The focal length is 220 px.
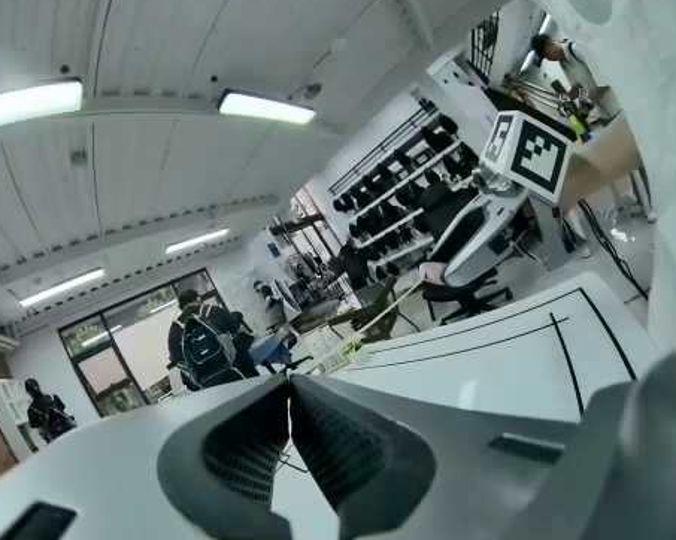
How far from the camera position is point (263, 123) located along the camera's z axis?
233.1cm

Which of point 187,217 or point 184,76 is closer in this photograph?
point 184,76

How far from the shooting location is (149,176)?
179.4 centimetres

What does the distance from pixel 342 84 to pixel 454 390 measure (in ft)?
11.283

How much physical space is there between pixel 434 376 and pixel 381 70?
3840 mm

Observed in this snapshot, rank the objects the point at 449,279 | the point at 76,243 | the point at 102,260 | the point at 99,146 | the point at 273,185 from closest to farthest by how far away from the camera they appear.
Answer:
the point at 449,279, the point at 99,146, the point at 76,243, the point at 102,260, the point at 273,185

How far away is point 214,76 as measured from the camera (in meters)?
1.350

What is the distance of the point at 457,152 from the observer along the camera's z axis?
251.1 centimetres

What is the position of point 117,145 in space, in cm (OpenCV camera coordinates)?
(-182.6, -110.1, 119.1)

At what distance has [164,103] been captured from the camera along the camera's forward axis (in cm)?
114.5

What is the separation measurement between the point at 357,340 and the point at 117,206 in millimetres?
2916

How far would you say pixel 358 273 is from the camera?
2831mm

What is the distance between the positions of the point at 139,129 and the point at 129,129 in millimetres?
98

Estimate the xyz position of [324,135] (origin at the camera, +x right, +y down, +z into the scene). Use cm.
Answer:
(-14.0, -212.1, 324.1)

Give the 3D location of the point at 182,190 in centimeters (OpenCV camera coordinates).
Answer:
(-200.9, -108.0, 242.2)

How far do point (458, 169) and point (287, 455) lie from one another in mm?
3089

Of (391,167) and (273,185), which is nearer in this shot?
(391,167)

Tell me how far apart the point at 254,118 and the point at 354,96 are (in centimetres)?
169.5

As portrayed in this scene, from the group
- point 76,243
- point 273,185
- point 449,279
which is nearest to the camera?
point 449,279

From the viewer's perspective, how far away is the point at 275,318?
464.9 centimetres

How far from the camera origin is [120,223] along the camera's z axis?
1992mm

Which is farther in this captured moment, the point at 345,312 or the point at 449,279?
the point at 345,312

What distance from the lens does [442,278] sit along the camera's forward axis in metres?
0.256
